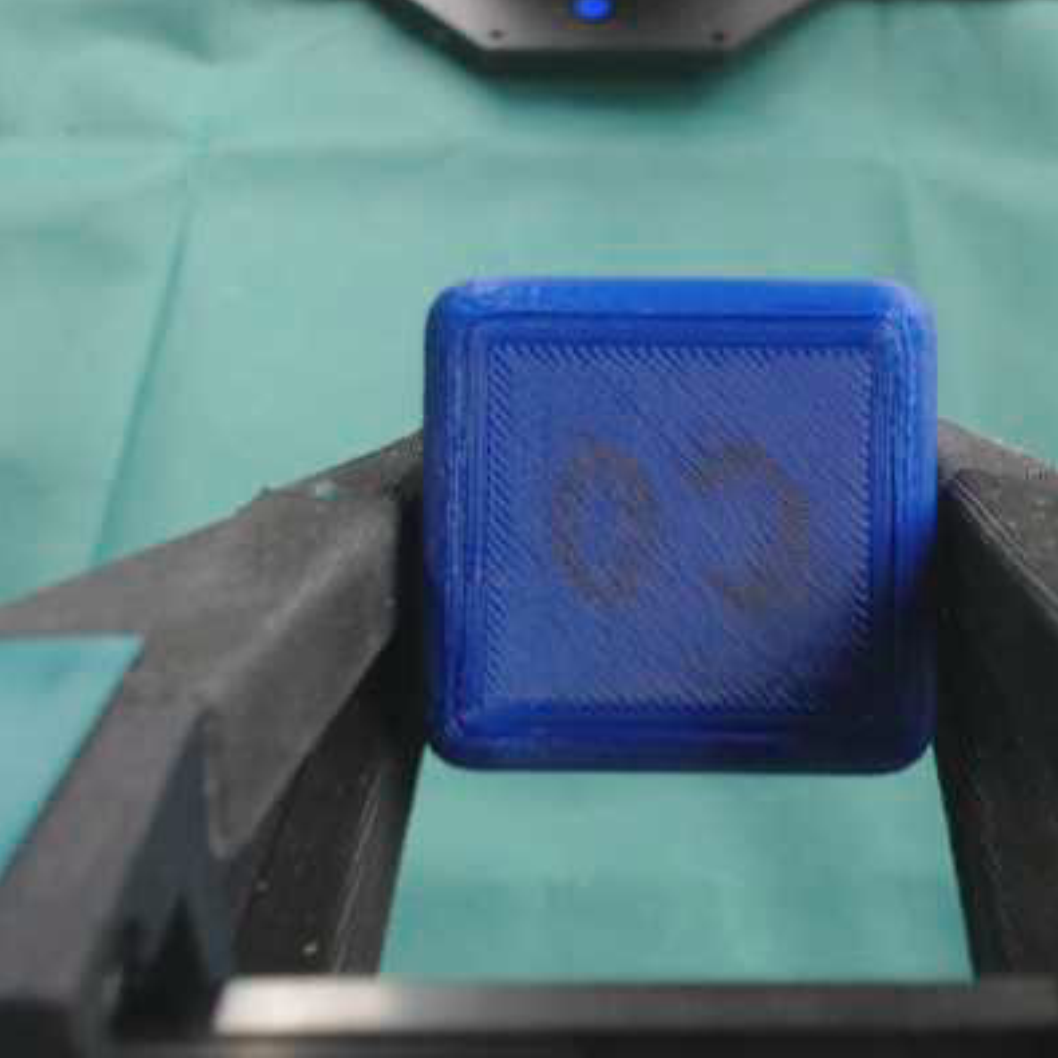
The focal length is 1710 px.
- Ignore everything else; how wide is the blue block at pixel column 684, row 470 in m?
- 0.042 m
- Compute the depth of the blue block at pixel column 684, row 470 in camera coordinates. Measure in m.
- 0.140 m
